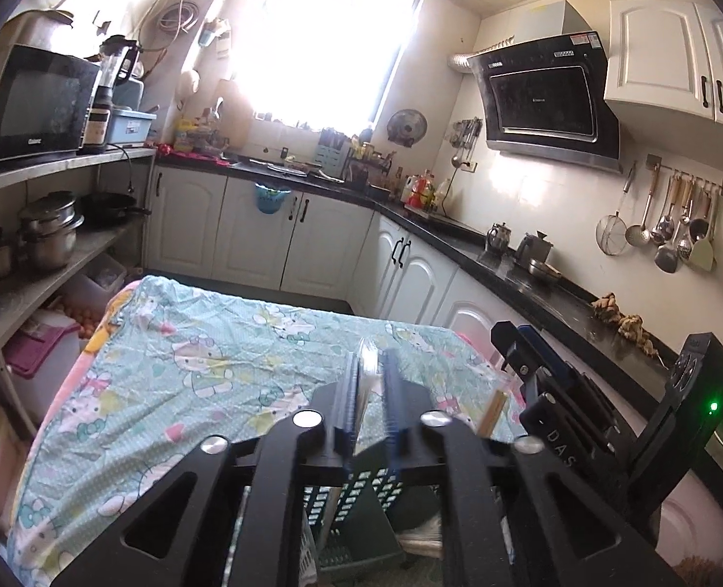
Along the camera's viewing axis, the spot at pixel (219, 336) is 45.0 centimeters out.
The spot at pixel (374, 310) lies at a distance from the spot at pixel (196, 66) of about 195.2 centimeters.
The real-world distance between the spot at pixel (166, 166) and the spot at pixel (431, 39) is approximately 211.0 centimeters.
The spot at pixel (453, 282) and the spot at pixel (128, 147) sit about 146.0 centimeters from each other.
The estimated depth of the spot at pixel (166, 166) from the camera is 119.5 centimeters.
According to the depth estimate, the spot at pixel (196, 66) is 131.1 centimeters from the camera.
